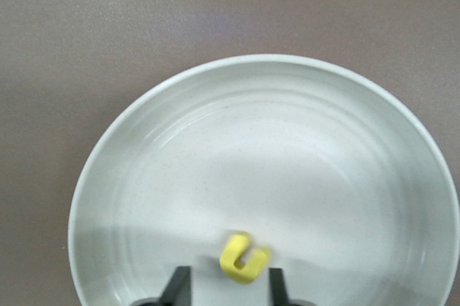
Input: What's the spacing between the jaw tips and the beige plate seen at (330, 139)?
Output: 0.093 metres.
